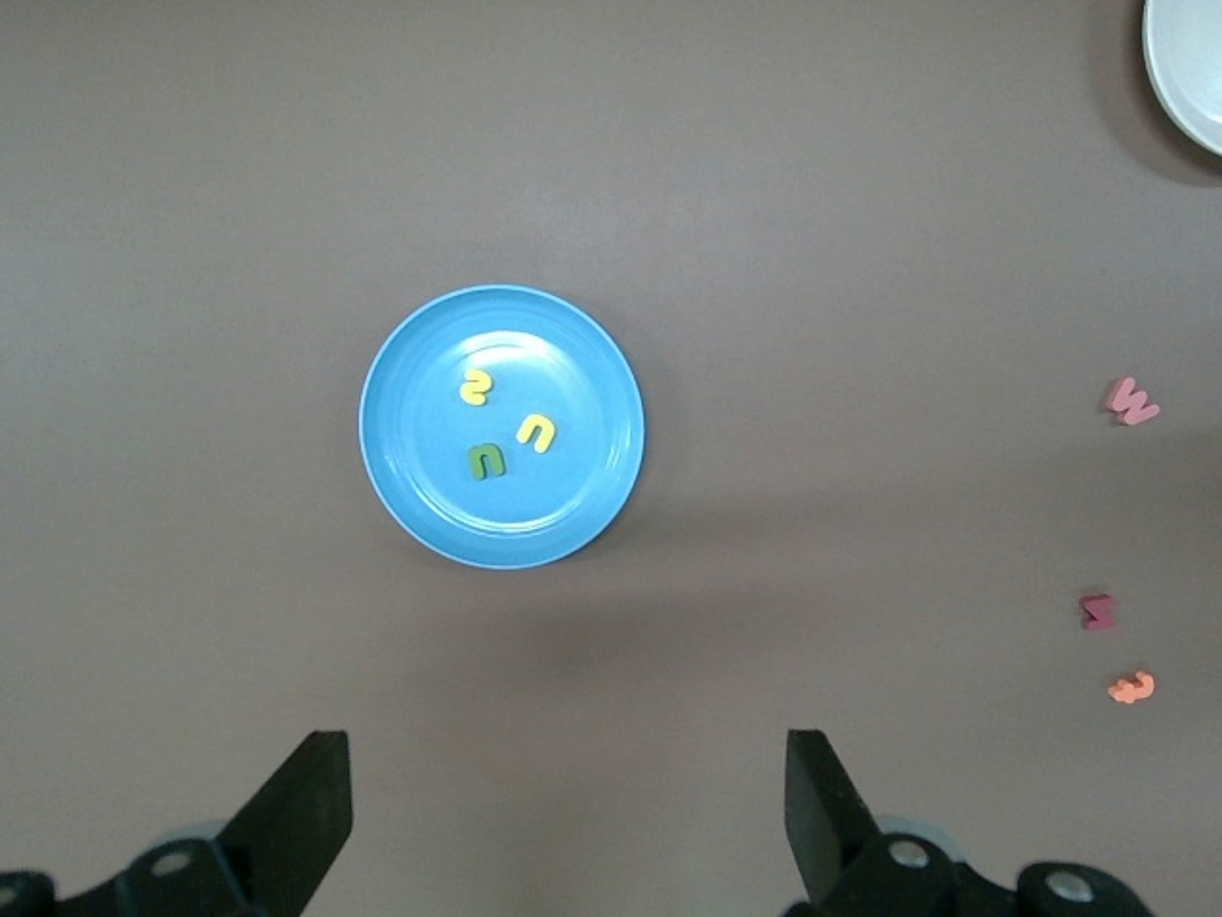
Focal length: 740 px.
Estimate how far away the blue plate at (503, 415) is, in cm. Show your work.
Physical span ~ 19.7 cm
Edges: (373, 363), (629, 491)
Span in the image = sqrt((629 - 373)**2 + (491 - 363)**2) = 286 px
Depth = focal length * physical span / span in the image = 740 * 19.7 / 286 = 51.0 cm
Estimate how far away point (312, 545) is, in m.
0.547
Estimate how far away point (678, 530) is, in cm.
54.5
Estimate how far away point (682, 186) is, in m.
0.510
